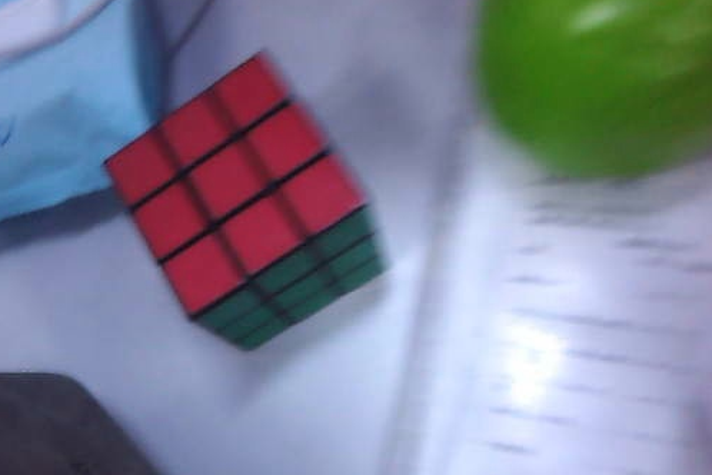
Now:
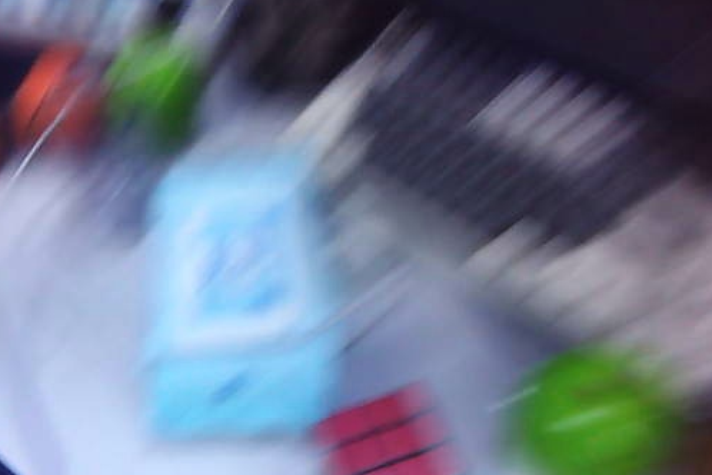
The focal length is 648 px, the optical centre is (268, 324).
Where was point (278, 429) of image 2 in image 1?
[92, 203]
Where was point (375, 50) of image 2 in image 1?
out of view
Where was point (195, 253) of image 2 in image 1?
out of view
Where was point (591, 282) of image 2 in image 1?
out of view
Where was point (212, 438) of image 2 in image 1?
[2, 242]
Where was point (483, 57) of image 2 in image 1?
out of view
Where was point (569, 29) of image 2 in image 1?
out of view
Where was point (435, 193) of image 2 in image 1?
out of view
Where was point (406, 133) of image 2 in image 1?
out of view
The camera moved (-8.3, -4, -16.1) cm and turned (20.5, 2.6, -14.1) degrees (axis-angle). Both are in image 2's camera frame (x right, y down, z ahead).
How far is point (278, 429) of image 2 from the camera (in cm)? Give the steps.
Match in image 1: (92, 203)
Lens distortion: small
Corrected for the turn = (92, 203) rotated by (-20.5, -2.6, 14.1) degrees = (69, 392)
Shift in x = 69 - 278 = -209 px
Pixels from centre = 69 - 268 = -199 px
Depth = (focal length · move right - pixels from centre · move ahead) / shift = (648 · (-8.3) - (-199) · (-16.1)) / (-209) = (-5378.4 - 3203.9) / (-209) = -8582.3 / (-209) = 41.1 cm
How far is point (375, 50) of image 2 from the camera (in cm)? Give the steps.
Match in image 1: out of view, so can't triangulate
Estimated depth ≈ 52.6 cm
